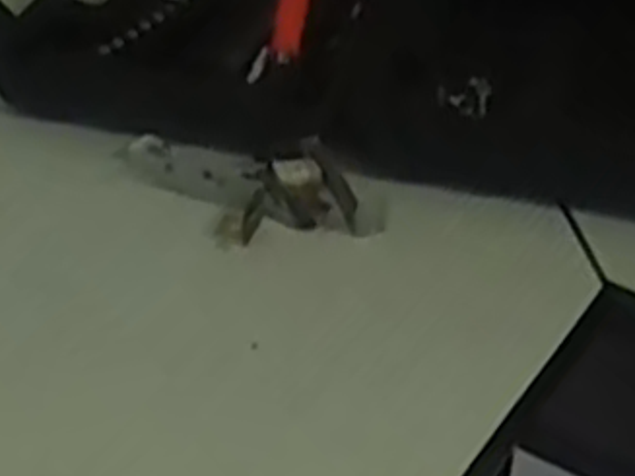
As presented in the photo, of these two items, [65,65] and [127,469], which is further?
[65,65]

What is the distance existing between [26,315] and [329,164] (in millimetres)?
151

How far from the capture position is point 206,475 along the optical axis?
0.414 meters

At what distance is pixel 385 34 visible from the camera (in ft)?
1.962

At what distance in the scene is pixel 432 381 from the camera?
0.460 m

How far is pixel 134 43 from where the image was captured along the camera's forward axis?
58.2cm

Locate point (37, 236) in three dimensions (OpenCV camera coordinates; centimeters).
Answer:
(-11.3, -0.1, 50.0)

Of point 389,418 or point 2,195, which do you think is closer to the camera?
point 389,418

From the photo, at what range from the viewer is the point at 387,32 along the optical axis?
59.9 centimetres

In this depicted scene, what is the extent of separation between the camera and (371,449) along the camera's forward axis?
0.430 m

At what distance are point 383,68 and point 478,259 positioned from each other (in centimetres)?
12.8

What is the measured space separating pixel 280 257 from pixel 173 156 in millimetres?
76

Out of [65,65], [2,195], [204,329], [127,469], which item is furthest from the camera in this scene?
[65,65]

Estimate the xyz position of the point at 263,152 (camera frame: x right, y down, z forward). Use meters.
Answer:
(-0.024, -0.038, 0.545)

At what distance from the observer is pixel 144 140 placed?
21.63 inches

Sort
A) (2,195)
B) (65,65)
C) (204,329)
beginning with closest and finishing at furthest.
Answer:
(204,329) → (2,195) → (65,65)

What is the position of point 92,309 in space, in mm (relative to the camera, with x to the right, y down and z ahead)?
(-85, 27, 465)

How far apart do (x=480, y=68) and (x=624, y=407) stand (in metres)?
0.171

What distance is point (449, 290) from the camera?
0.494 m

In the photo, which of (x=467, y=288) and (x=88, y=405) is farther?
(x=467, y=288)

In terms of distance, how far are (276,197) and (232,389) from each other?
4.30 inches

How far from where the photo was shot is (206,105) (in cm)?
55.9

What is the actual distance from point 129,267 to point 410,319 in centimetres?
11.3
